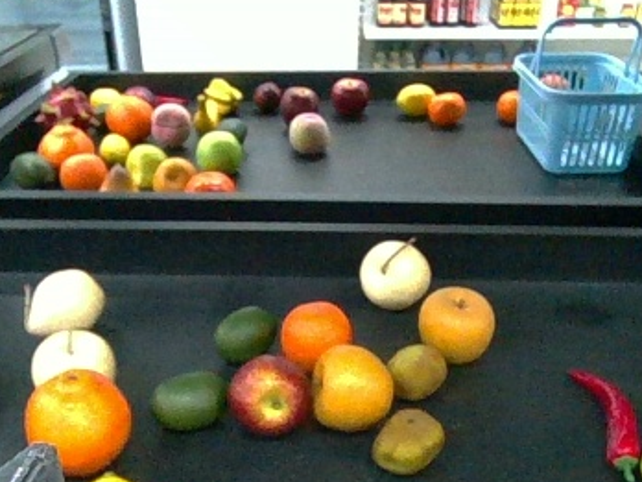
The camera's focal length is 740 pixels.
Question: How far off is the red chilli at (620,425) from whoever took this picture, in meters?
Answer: approx. 0.727 m

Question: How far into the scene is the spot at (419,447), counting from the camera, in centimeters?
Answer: approx. 67.8 cm

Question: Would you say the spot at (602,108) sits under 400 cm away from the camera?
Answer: yes

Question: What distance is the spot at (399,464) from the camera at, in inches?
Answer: approx. 26.7 in

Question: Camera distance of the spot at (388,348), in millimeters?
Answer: approx. 897 mm

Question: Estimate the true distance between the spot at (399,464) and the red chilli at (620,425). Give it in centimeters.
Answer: approx. 23.4 cm

